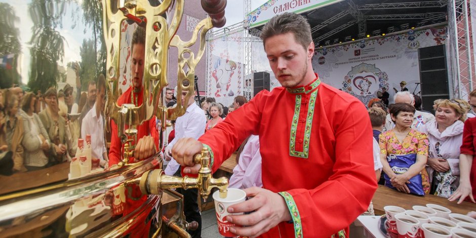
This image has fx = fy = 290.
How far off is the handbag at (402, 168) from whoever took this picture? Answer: About 189.2 centimetres.
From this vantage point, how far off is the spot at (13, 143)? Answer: Roughly 40.6 centimetres.
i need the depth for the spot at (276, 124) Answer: Its depth is about 97.5 centimetres.
